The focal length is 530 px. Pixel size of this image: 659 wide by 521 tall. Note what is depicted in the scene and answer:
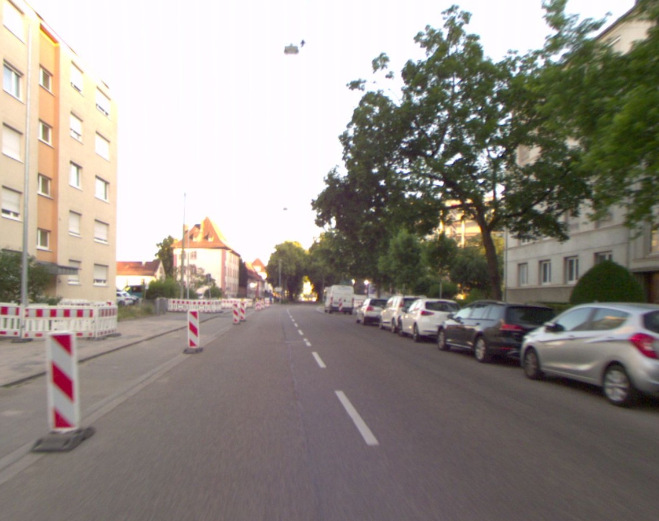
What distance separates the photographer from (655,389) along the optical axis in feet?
23.9

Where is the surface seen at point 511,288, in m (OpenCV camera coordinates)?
(13.53, 2.30, 41.87)

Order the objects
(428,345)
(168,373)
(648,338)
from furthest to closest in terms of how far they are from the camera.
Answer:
(428,345)
(168,373)
(648,338)

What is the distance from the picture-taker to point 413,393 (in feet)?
29.1

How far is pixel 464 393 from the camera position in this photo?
29.0ft

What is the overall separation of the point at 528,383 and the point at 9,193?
74.0 feet

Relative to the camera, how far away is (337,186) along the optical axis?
22.7 meters

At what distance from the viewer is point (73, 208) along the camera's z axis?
28523mm

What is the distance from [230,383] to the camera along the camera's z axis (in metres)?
9.78

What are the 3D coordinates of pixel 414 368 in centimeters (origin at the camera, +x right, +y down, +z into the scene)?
(179, 240, 1167)

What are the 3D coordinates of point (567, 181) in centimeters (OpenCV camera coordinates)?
(953, -311, 2309)

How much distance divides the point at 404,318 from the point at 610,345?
40.0 feet

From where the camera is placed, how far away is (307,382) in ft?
32.8

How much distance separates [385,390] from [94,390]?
515 cm

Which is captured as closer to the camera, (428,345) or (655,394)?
(655,394)

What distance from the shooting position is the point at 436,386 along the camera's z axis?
31.1ft

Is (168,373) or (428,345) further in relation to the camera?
(428,345)

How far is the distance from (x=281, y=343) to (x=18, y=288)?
11.0 metres

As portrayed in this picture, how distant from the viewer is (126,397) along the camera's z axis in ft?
27.5

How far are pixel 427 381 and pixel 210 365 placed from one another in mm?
5215

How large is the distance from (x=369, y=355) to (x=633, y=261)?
66.9ft

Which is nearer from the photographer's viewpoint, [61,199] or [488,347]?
[488,347]

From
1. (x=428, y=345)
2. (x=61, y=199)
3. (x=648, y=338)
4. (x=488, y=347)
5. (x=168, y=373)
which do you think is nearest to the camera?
(x=648, y=338)
